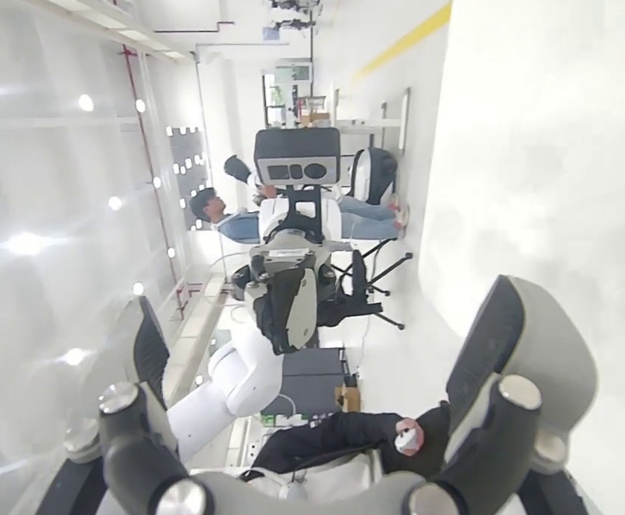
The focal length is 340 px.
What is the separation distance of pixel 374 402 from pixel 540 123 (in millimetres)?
4109

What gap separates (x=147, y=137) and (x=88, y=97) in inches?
45.78

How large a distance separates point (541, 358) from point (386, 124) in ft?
9.849

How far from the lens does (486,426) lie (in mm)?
65

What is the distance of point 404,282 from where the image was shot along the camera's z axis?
2782 millimetres

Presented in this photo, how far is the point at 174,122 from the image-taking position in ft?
21.166

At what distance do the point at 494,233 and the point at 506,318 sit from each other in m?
0.314

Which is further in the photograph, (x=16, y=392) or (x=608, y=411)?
(x=16, y=392)

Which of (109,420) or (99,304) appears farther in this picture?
(99,304)

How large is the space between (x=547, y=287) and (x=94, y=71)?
6349 millimetres

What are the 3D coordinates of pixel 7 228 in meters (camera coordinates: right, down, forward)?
(-3.287, -0.301, 3.595)

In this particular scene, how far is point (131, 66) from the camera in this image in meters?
5.683

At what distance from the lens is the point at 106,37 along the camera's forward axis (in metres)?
5.298

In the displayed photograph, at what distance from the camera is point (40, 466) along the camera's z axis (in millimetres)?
3766

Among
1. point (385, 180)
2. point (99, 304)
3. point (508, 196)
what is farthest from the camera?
point (99, 304)

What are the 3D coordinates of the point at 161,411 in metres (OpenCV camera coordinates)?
(-0.038, 0.039, 0.082)

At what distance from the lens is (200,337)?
6072 millimetres

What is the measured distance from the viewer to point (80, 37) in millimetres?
4784

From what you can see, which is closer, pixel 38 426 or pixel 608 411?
pixel 608 411

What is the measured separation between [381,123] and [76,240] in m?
4.053

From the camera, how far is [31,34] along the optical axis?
4.121m

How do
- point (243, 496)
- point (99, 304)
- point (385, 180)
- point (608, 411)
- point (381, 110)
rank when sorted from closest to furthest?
1. point (243, 496)
2. point (608, 411)
3. point (385, 180)
4. point (381, 110)
5. point (99, 304)

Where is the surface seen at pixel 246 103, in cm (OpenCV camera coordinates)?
(-127.1, -294.4, 657.9)
